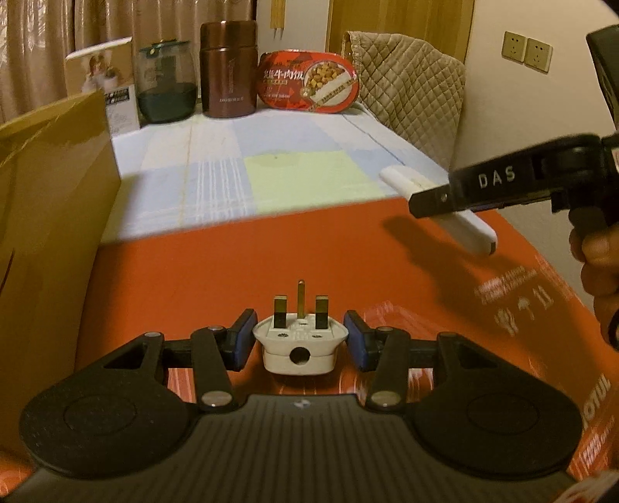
quick q: the point at (516, 101) farther from cam than the point at (385, 392)?
(a) No
(b) Yes
(b)
What depth does the camera see the point at (518, 110) at?
(a) 595 mm
(b) 5207 mm
(c) 2527 mm
(d) 1227 mm
(a)
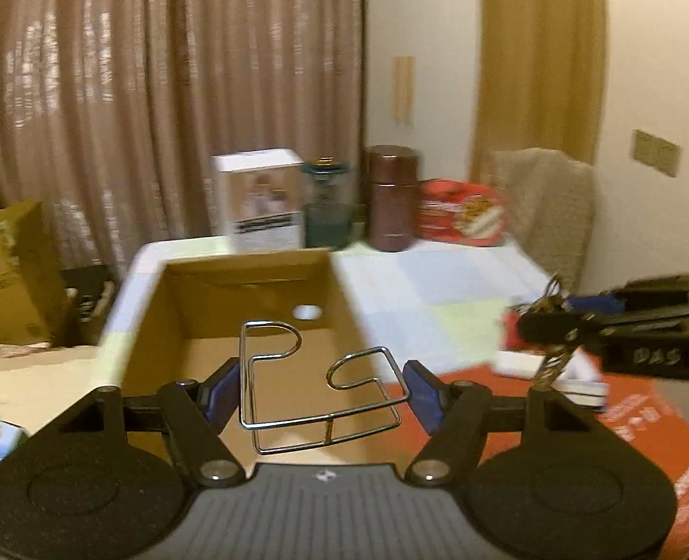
quick q: the point at (512, 174) farther from cam than the point at (349, 17)?
(a) Yes
(b) No
(b)
What depth does the camera see the point at (512, 491) at?
(a) 51 mm
(b) 31 mm
(a)
